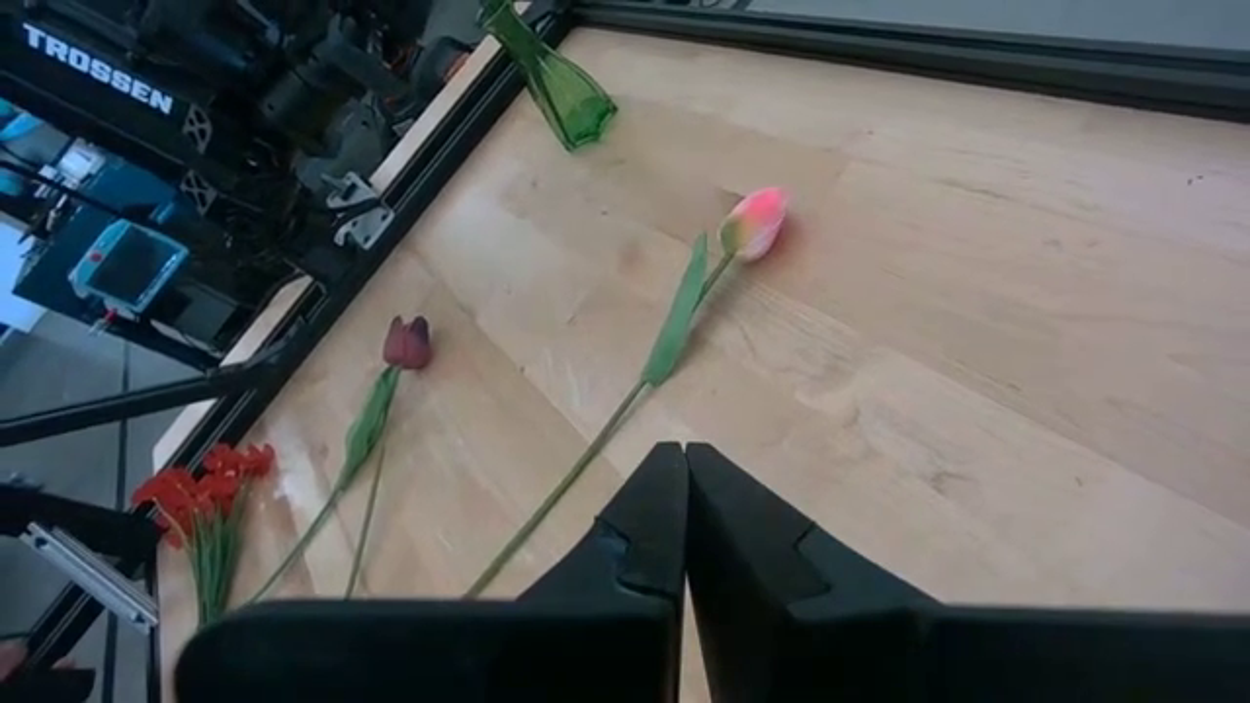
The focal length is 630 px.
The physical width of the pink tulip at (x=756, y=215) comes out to 0.030 m.
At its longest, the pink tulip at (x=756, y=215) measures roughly 0.043 m.
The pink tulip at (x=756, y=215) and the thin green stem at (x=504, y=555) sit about 0.256 m from each other.
